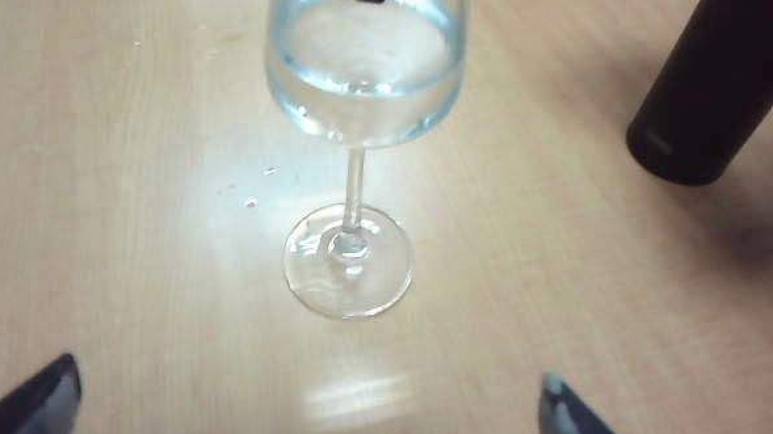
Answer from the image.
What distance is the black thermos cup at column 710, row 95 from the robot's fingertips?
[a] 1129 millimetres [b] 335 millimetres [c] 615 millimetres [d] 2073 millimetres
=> b
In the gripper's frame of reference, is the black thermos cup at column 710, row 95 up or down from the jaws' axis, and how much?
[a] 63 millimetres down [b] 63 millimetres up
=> a
